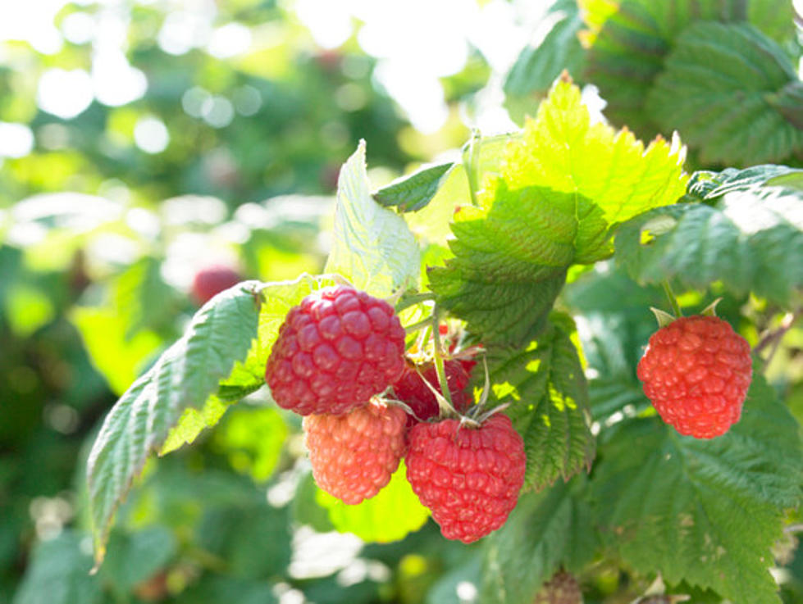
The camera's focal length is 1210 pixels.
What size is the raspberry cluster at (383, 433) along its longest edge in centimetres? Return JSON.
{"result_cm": 4.8}
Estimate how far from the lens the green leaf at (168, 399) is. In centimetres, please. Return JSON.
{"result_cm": 17.9}
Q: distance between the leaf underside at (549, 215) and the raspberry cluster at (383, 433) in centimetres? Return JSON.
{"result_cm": 4.5}
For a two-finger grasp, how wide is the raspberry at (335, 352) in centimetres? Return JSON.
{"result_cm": 2.3}
